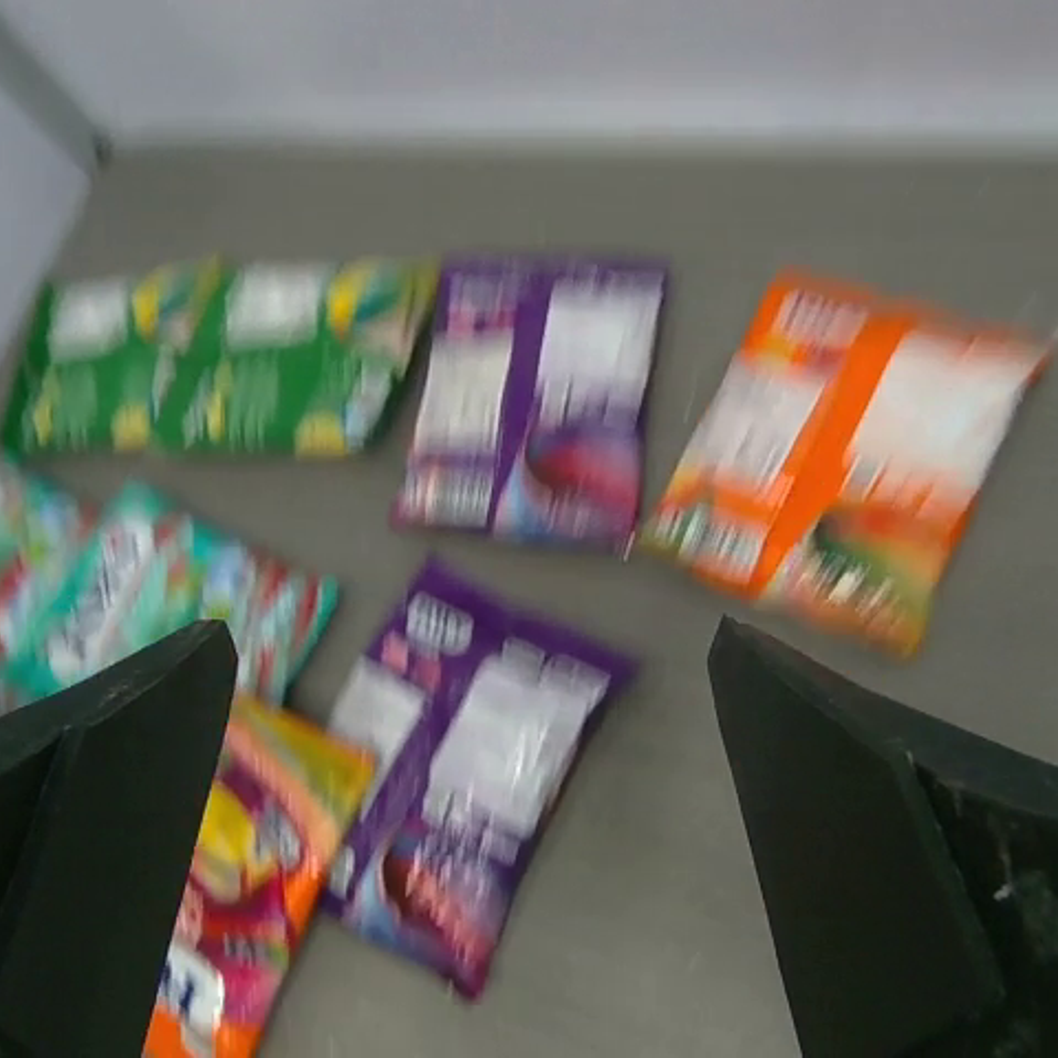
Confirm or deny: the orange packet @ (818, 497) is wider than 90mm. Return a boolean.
True
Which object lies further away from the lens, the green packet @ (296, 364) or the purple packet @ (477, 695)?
green packet
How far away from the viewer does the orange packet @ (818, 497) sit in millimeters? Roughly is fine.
392
